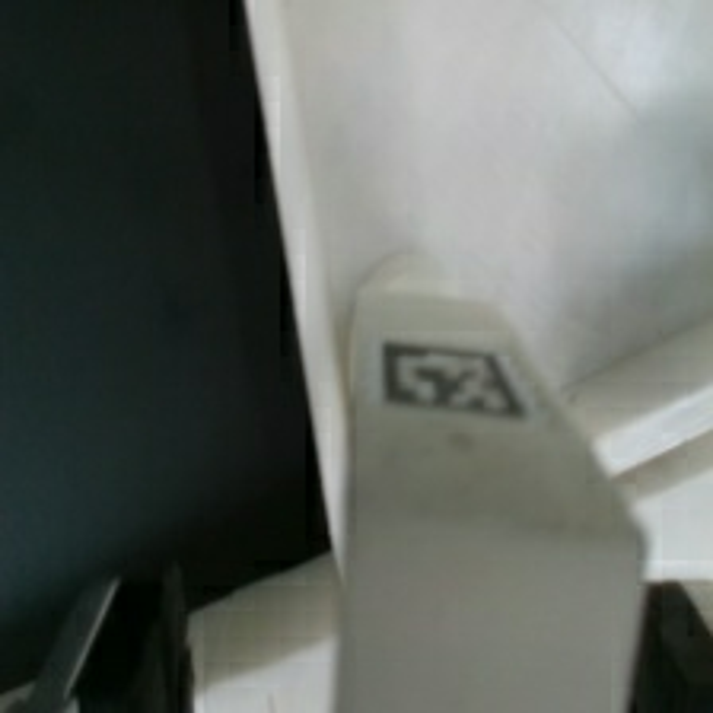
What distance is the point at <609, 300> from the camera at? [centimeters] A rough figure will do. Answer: 15 centimeters.
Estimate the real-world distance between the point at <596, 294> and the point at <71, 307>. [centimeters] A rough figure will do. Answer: 15 centimeters.
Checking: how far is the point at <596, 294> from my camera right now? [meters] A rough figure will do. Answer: 0.15 meters.
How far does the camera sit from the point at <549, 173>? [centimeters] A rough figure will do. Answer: 15 centimeters.
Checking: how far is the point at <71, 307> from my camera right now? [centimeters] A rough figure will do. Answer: 14 centimeters.
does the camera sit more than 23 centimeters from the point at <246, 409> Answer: No.
